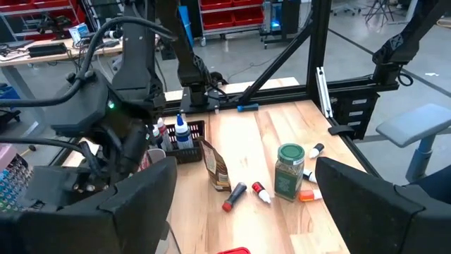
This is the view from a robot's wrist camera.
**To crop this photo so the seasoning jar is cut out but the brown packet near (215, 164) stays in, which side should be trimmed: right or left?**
right

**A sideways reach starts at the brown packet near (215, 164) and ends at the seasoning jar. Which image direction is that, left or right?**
right

